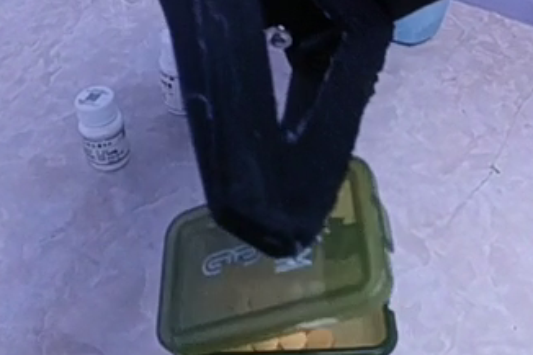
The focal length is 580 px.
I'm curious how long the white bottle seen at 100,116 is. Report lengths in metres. about 0.055 m
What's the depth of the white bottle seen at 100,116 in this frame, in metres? about 0.338 m
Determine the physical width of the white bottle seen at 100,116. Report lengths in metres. about 0.028 m
